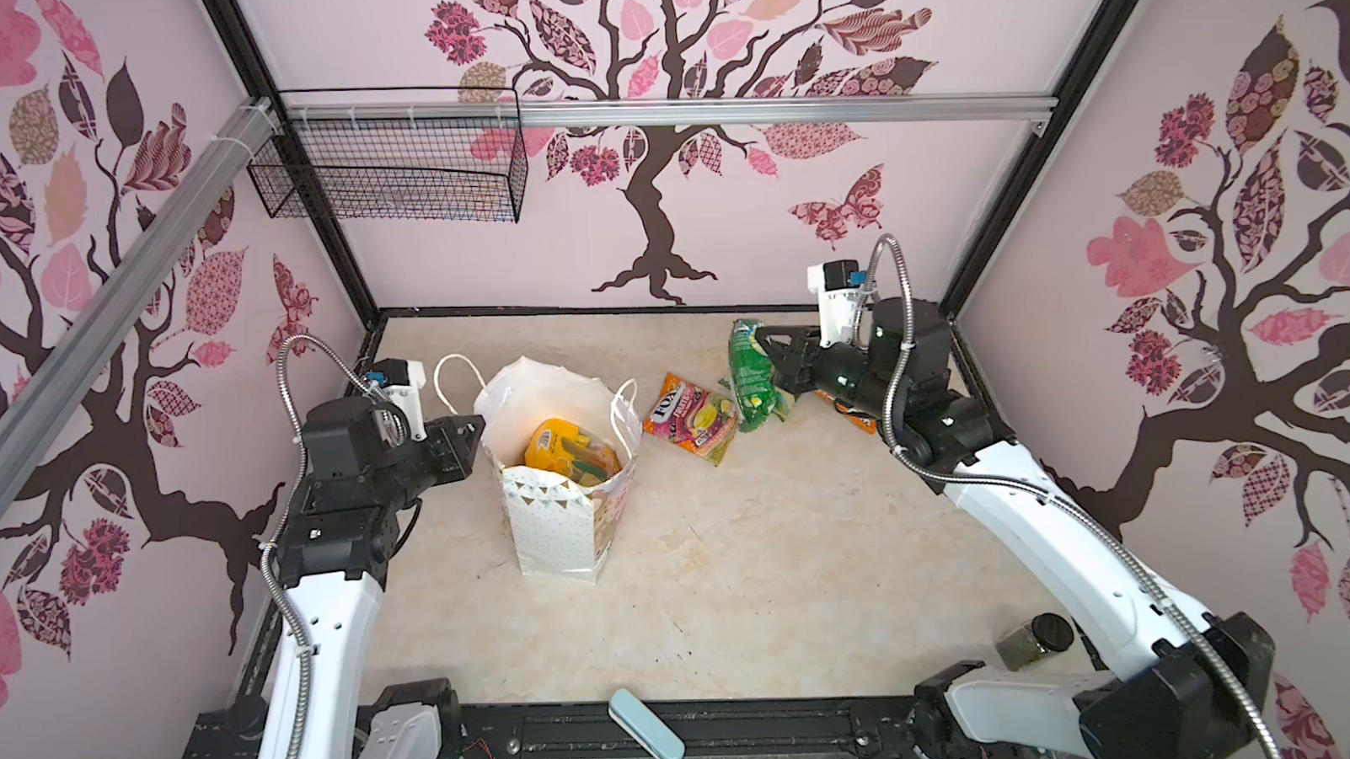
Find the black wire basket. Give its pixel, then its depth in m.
(459, 152), 0.968 m
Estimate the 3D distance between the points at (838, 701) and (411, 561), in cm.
62.2
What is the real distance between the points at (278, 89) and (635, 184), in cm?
56.1
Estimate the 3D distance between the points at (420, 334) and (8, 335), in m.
0.68
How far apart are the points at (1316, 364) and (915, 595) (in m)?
0.51
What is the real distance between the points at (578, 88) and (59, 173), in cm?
62.7
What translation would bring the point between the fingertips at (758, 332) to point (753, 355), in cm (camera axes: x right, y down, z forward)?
-0.5, 2.9, -0.1
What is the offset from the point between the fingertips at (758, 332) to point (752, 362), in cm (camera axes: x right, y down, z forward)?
-0.7, 3.7, 0.2
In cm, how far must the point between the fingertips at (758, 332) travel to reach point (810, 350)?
10.7
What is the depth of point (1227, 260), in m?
0.70
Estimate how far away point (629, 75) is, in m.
0.92
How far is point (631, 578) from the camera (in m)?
0.90
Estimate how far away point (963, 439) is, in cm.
53.4
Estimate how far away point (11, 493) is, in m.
0.52
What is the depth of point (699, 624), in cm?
84.6
